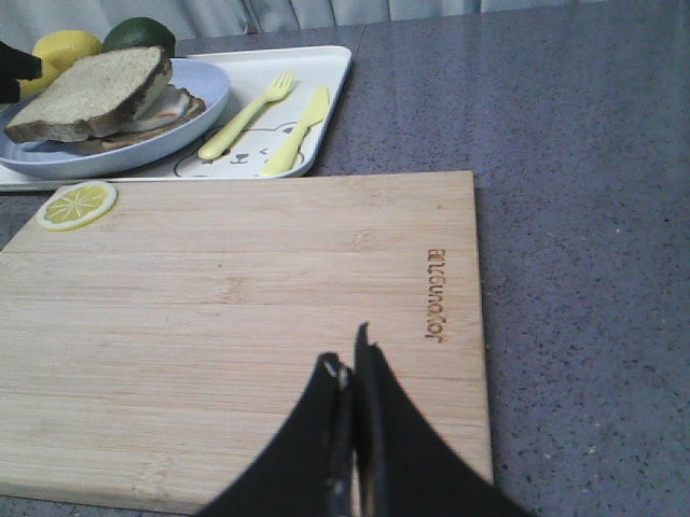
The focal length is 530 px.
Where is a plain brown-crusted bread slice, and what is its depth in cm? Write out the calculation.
Position in the image: (106, 88)
Edge pixels: (37, 139), (161, 48)
Size in pixels = √((161 - 37)² + (139 - 48)²) = 154 px
Real size ≈ 13.2 cm
Distance = focal length · real size / size in pixels = 530 · 13.2 / 154 = 45.4 cm
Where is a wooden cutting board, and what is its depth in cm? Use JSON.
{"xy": [166, 325], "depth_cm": 29.8}
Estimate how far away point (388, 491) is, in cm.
6.5
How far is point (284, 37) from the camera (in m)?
0.683
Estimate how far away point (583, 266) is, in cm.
31.0
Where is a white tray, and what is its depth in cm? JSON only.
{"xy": [317, 65], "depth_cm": 58.5}
